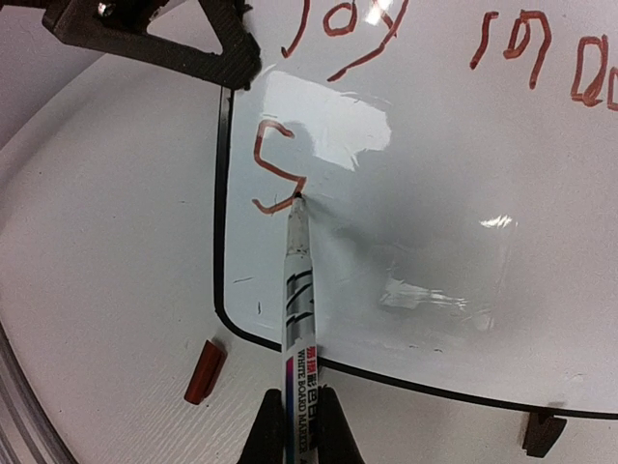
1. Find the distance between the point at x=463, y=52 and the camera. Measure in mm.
98 mm or so.
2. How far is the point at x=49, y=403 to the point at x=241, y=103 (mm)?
It comes to 267 mm.
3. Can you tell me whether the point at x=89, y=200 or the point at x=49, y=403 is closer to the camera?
The point at x=49, y=403, by the look of it.
